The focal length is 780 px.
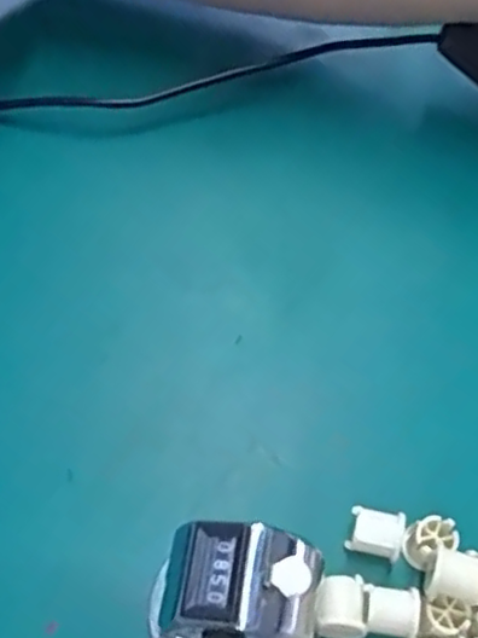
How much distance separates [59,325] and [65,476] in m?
0.059

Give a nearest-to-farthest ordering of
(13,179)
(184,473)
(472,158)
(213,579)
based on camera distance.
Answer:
(213,579) → (184,473) → (13,179) → (472,158)

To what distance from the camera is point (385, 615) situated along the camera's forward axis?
0.238 m

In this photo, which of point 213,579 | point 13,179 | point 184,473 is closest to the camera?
point 213,579

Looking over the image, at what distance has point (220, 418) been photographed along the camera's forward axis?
10.81 inches

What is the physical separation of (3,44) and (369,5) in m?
0.173

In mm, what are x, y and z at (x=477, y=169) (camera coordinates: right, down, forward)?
(108, -67, 356)

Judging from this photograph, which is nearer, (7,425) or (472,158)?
(7,425)

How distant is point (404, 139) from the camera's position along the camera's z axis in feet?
1.201

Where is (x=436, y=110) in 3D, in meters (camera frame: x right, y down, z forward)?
(0.091, -0.095, 0.365)

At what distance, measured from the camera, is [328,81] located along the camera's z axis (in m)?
0.373

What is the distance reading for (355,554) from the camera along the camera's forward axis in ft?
0.834

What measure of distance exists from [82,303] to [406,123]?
175 millimetres

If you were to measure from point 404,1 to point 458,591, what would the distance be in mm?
232

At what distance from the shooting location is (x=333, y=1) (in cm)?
34.0

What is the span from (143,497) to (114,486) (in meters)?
0.011

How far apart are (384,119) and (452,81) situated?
34 millimetres

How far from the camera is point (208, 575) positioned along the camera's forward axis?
206 mm

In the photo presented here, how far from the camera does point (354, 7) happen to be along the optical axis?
33.8 cm

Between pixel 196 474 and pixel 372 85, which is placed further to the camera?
pixel 372 85

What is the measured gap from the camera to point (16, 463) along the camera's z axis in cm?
26.5

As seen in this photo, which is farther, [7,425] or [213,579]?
[7,425]

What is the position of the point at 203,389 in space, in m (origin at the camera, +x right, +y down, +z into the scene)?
(-0.013, 0.026, 0.280)
